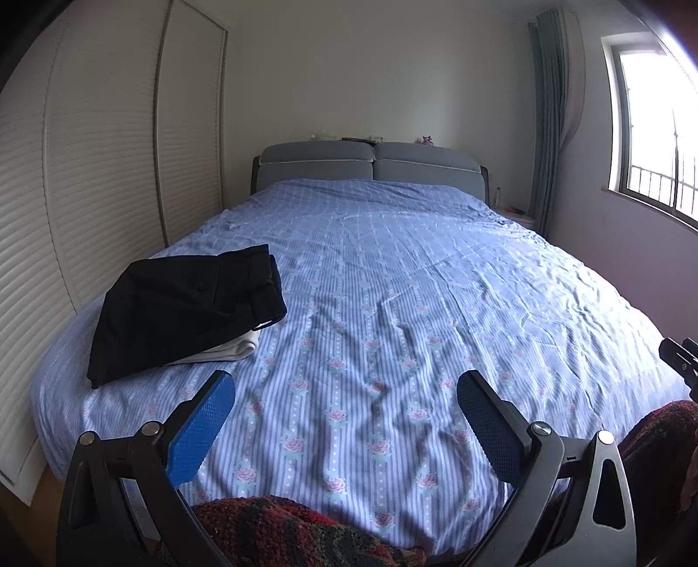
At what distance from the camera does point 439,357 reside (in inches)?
14.75

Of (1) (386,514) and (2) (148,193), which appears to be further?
(2) (148,193)

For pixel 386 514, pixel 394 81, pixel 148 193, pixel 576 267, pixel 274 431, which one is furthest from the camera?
pixel 394 81

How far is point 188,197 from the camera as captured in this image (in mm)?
1697

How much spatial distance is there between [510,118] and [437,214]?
1.70 metres

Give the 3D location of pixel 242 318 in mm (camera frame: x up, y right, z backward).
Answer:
(-26, -132, -327)

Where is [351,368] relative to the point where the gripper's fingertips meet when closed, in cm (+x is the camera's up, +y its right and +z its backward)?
(-6.4, 0.9, -23.8)

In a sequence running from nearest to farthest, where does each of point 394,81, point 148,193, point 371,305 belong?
point 371,305 < point 148,193 < point 394,81

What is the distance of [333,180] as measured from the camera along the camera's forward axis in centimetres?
178.7

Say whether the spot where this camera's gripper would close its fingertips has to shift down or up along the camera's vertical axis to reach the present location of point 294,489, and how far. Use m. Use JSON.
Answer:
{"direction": "down", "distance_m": 0.165}

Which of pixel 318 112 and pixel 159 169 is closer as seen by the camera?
pixel 159 169

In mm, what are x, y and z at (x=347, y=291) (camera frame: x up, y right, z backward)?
(12, 4, -529)

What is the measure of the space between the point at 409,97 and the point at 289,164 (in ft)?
3.89

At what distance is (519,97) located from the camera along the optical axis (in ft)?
5.15

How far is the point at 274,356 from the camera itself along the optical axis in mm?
382

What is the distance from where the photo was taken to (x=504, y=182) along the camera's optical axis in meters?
2.01

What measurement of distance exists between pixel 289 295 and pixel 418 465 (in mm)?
374

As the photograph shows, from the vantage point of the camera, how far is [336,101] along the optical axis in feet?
5.99

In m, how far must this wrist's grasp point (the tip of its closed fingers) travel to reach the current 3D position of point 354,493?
0.19

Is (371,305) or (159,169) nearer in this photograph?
(371,305)

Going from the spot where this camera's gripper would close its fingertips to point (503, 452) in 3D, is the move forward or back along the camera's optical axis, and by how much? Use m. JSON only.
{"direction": "back", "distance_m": 0.062}

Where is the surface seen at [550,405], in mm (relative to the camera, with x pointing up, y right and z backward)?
(-148, 282, -270)

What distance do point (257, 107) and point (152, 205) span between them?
1309 mm

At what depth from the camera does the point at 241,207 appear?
1.37 meters

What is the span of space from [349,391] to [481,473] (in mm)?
197

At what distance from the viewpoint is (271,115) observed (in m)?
1.90
